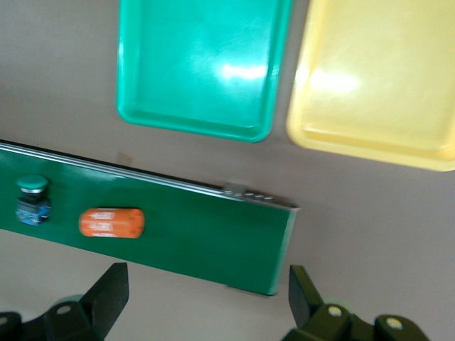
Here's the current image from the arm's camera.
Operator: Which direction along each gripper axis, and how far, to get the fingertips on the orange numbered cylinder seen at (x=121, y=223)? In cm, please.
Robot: left: 15.2cm; down: 4.9cm; forward: 25.2cm
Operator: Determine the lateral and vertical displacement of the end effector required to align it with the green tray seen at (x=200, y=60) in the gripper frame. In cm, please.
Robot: left: 3.2cm; up: 20.2cm
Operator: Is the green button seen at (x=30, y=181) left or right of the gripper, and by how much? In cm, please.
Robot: left: 30.5cm
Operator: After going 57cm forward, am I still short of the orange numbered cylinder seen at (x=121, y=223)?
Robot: nope
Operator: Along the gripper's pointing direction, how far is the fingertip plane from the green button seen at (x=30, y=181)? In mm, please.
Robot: 280mm
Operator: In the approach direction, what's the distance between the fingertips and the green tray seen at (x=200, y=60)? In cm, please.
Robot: 29.5cm
